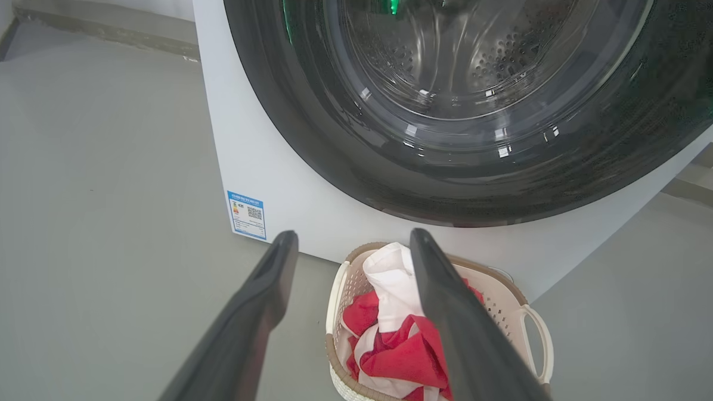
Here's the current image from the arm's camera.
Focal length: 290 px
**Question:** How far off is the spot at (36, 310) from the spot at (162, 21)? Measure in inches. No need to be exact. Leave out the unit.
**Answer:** 44

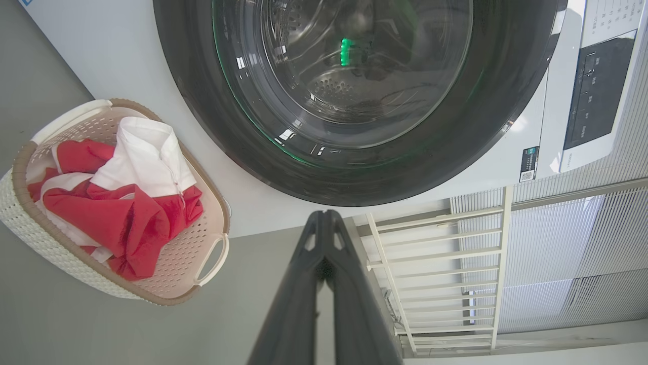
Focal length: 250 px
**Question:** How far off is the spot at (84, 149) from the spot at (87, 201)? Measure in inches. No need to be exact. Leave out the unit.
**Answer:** 4

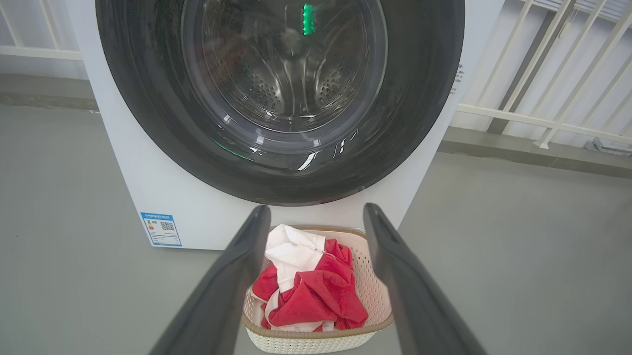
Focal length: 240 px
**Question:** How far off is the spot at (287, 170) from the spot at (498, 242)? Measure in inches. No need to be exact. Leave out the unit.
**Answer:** 30

